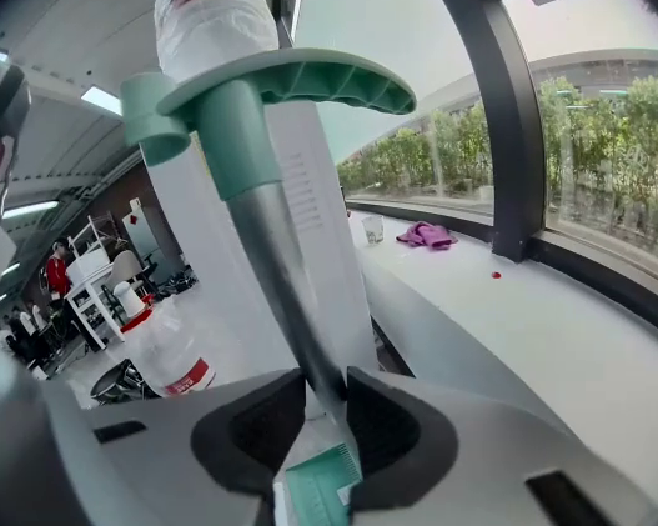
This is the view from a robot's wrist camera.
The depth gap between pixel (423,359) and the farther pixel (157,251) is 2048 millimetres.
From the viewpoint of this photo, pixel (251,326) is 322 millimetres away.
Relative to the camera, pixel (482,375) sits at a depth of 205 millimetres.
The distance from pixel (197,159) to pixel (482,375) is 515 millimetres.
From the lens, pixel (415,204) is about 776 millimetres away.
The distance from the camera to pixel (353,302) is 360 millimetres.
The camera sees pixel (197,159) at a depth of 218 millimetres.
